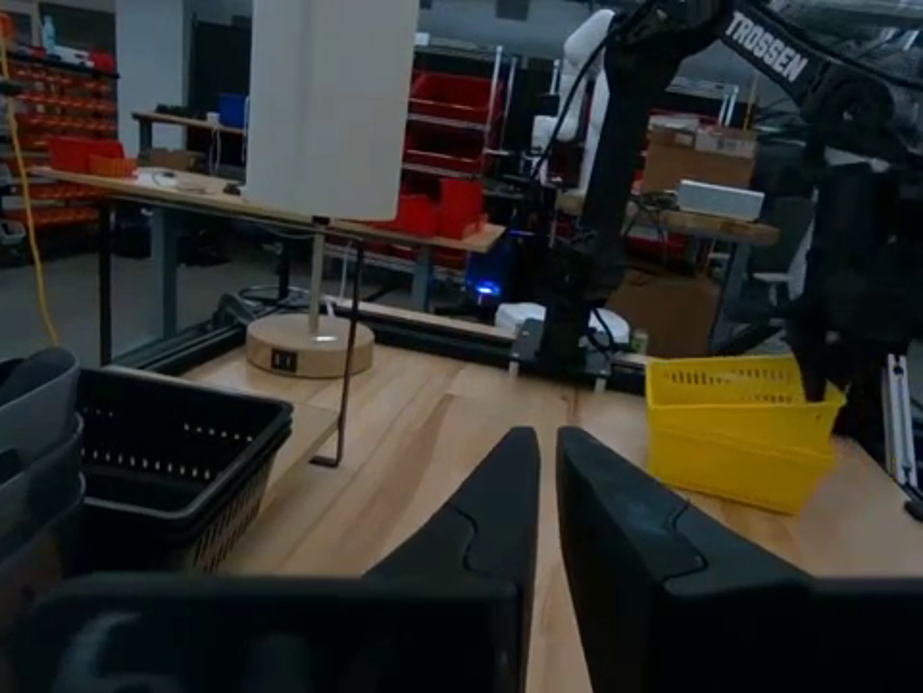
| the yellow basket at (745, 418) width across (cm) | 15.1 |
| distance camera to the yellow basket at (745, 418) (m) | 0.522 |
